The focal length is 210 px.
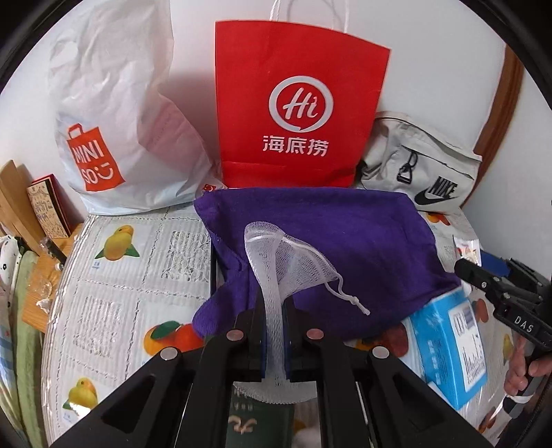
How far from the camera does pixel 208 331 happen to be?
0.177 meters

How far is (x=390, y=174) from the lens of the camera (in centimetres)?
33.0

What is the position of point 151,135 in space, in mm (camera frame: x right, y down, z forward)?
(-139, -120, 193)

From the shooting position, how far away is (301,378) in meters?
0.061

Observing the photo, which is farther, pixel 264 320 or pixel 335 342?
pixel 264 320

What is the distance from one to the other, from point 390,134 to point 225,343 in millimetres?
376

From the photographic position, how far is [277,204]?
31.0 cm

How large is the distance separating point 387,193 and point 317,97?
20.7cm

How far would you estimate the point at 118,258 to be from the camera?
0.809ft

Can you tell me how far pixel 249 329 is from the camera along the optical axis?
79mm

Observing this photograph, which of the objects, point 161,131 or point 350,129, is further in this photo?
point 350,129

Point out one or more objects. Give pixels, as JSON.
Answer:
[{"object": "white mesh pouch", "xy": [286, 265]}]

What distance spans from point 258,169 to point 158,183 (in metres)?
0.155

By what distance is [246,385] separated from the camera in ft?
0.293

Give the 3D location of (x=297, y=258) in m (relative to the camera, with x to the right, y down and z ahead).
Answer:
(0.016, 0.012, 0.132)

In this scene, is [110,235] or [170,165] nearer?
[170,165]

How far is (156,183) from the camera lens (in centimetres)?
25.0

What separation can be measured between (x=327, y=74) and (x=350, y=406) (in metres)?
0.303
